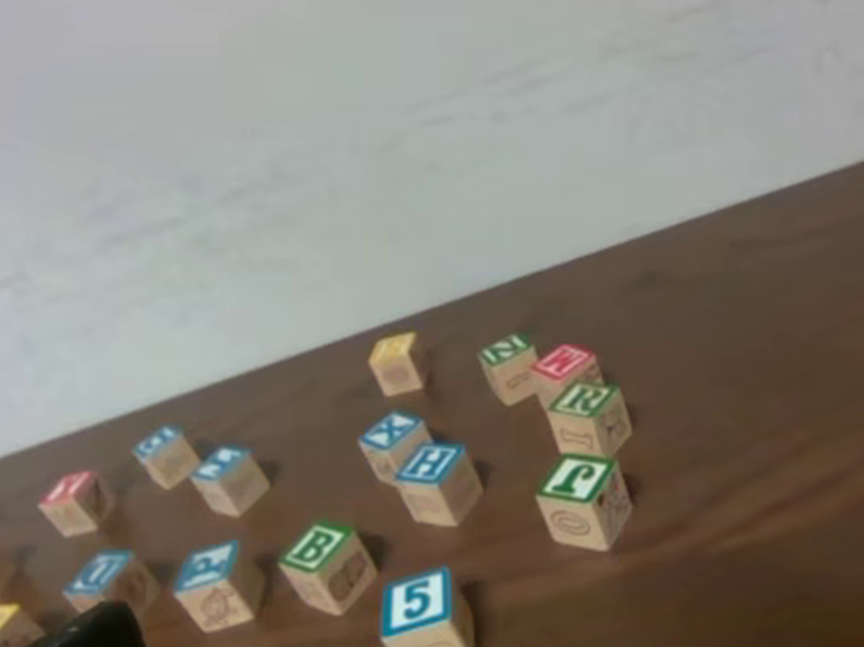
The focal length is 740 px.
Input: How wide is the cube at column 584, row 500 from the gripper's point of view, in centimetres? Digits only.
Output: 4.2
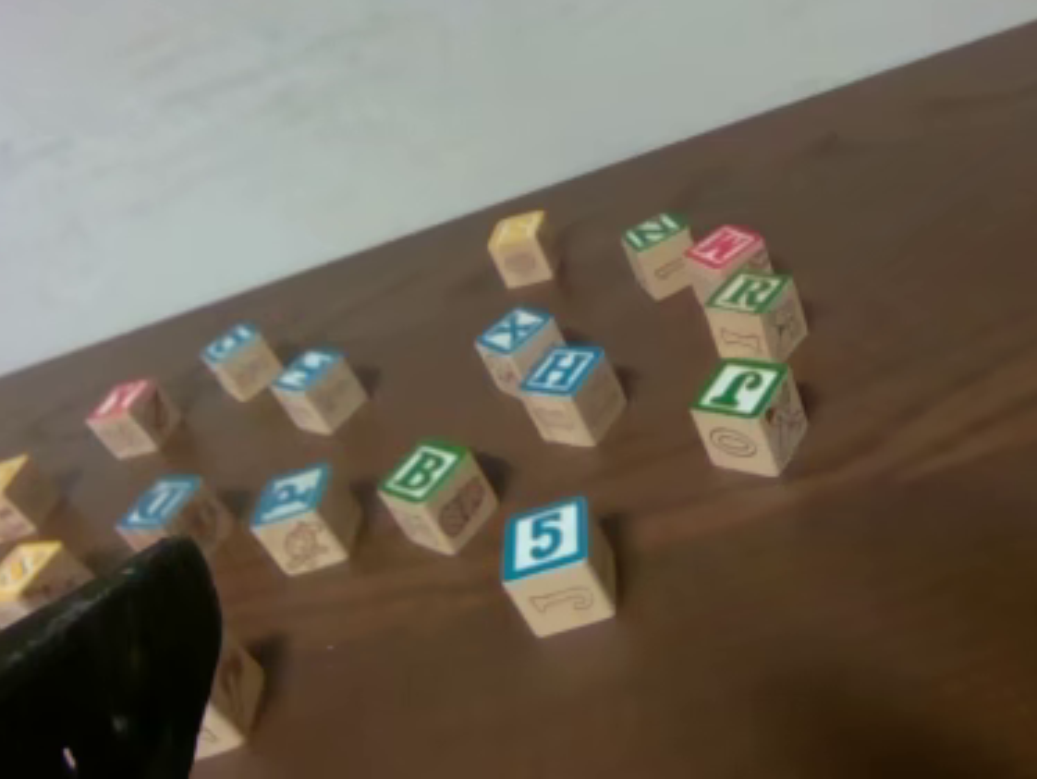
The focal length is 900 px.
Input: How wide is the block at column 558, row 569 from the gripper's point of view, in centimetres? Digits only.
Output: 3.7
